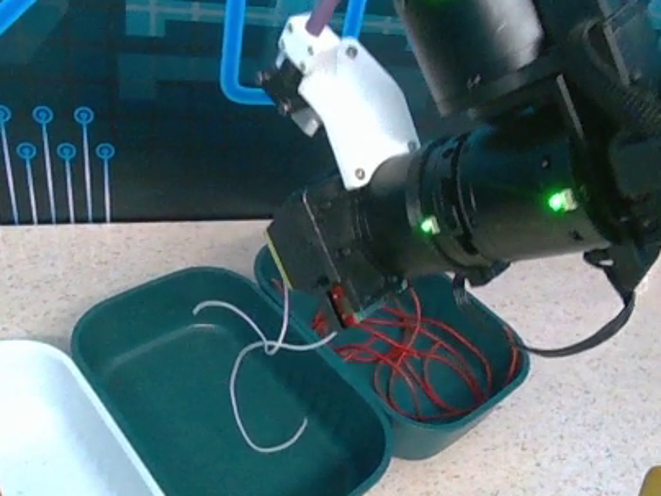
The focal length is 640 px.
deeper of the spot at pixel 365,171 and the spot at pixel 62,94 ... The spot at pixel 62,94
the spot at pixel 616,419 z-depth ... 60.0 centimetres
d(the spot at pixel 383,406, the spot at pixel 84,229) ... 37.9 centimetres
